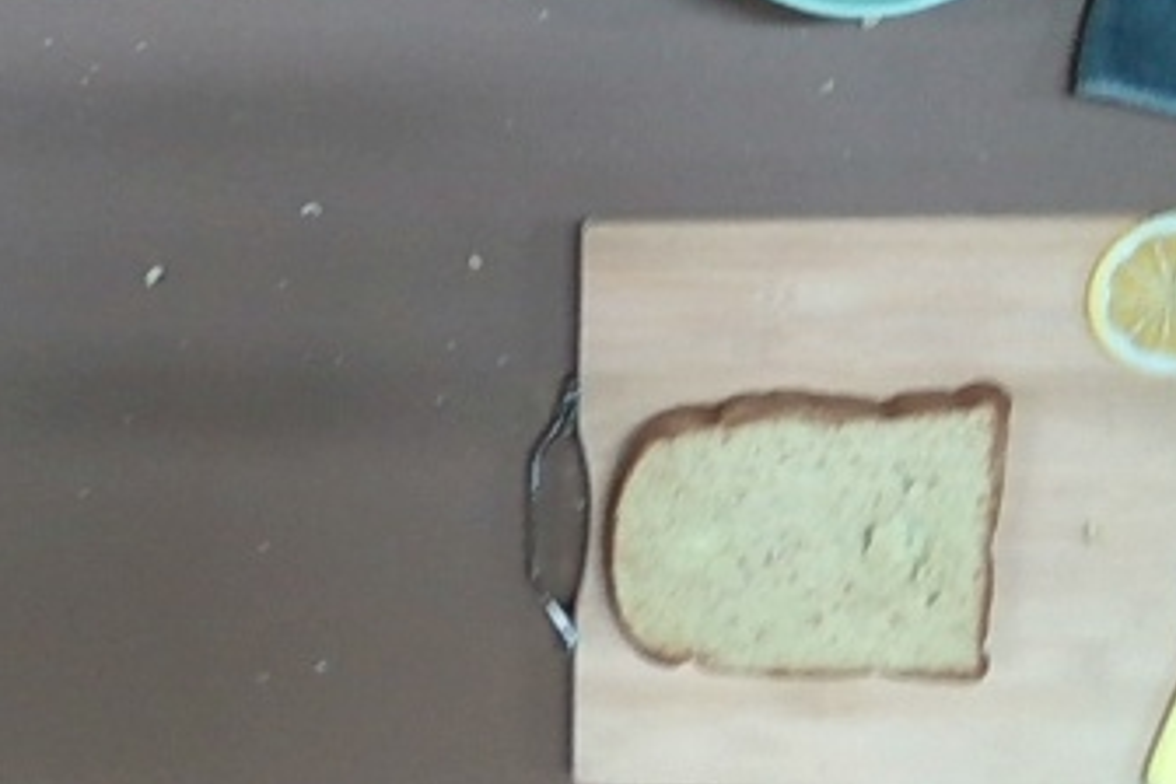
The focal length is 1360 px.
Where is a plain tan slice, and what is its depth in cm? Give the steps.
Pixel: (810, 530)
Edges: (610, 535), (992, 535)
Apparent size = 992 - 610 = 382 px
Real size ~ 14.1 cm
Depth = focal length * real size / apparent size = 1360 * 14.1 / 382 = 50.2 cm
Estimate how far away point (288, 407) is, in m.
0.53
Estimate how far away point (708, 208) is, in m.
0.49
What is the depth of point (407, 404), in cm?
52.9
